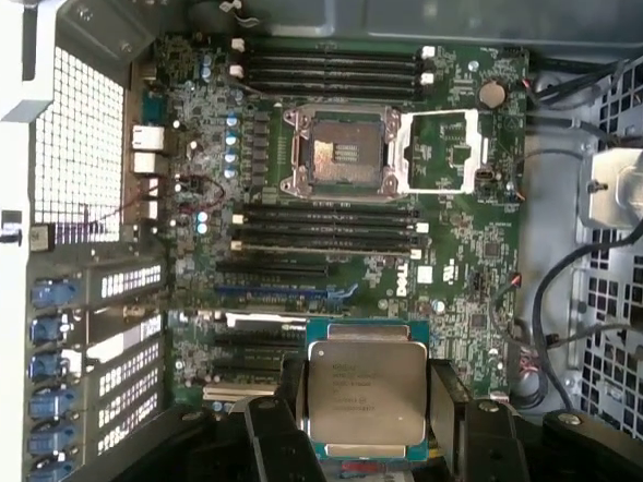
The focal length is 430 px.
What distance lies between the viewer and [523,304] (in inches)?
14.11

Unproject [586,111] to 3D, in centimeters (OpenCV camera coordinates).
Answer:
(22.5, -11.0, 35.6)

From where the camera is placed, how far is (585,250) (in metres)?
0.325

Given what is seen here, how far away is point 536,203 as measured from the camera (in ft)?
1.173

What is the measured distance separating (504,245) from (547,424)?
260mm

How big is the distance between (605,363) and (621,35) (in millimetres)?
250

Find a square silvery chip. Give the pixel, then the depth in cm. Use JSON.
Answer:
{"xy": [366, 396], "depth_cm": 15.5}

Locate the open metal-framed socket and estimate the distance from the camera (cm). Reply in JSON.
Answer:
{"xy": [341, 152], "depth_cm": 34.6}

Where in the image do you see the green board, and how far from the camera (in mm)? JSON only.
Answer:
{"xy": [464, 261], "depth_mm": 347}

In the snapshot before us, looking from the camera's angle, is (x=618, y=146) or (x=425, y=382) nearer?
(x=425, y=382)

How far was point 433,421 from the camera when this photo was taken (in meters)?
0.143

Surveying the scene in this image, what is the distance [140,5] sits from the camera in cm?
27.6

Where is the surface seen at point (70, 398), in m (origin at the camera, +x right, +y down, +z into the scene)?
(-0.141, 0.088, 0.243)

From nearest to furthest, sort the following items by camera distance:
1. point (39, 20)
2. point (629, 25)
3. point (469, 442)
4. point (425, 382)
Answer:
point (469, 442) → point (425, 382) → point (39, 20) → point (629, 25)

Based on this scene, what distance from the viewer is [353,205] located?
0.348 m

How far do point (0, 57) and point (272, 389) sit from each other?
276 millimetres

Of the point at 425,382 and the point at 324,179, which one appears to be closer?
the point at 425,382

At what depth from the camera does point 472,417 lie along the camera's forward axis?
0.343 ft

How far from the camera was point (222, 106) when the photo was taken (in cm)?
35.0

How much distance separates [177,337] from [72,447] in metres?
0.119
